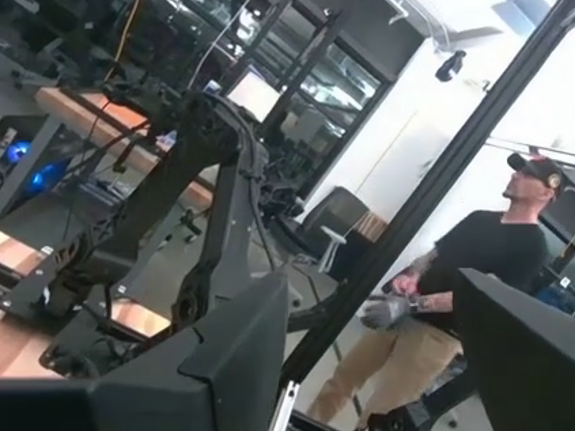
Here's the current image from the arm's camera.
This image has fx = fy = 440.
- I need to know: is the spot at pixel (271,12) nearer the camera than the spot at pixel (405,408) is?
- No.
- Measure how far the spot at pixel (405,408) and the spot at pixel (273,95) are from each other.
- 2.24 meters.
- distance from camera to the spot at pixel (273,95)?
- 2.73 meters.
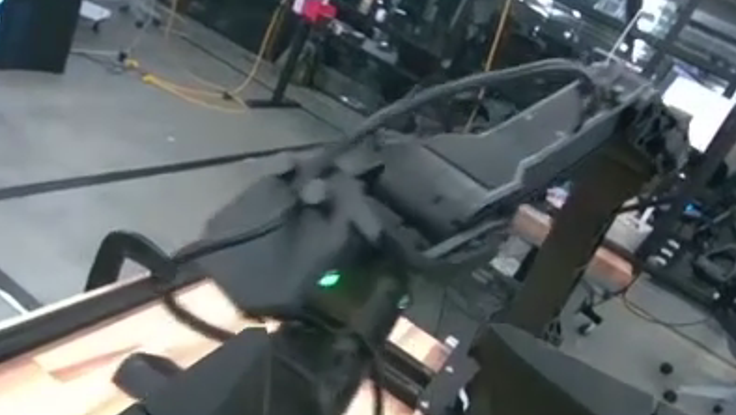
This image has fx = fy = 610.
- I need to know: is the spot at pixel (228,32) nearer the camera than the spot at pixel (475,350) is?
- No.
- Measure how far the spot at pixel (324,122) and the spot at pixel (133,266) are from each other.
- 4.94 meters.
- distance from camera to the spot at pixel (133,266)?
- 0.70 meters.
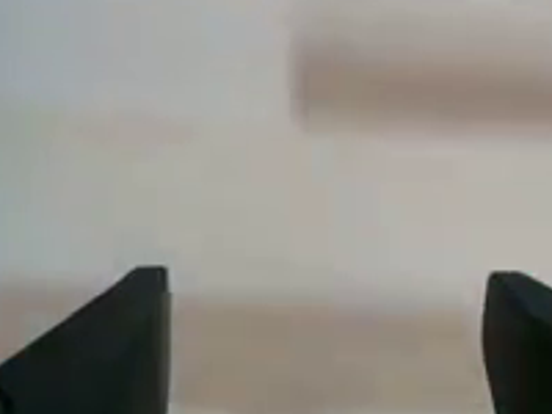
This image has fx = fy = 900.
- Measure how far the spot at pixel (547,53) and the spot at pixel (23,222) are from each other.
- 0.16 meters.
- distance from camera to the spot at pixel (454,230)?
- 0.27 meters.
